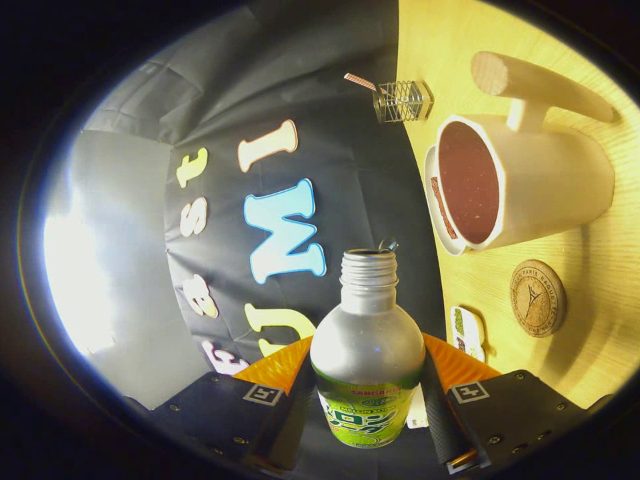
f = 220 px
camera to the spot at (350, 391) distance pls
0.082 m
Depth comparison between the cup at (522, 187) and the round coaster at (537, 298): which is farther?
the round coaster
Please report the distance between the lens and the bottle at (367, 347).
0.087 m
What is the true 3D distance from the bottle at (367, 347) to the round coaster at (537, 298)?
0.147 m
Would the spot at (187, 241) be more than 0.4 m from the camera in this shot?
yep
Along the viewing direction, how far away is the spot at (405, 361)?
0.083 m
So which is further, the spot at (373, 395) or the spot at (501, 217)?
the spot at (373, 395)
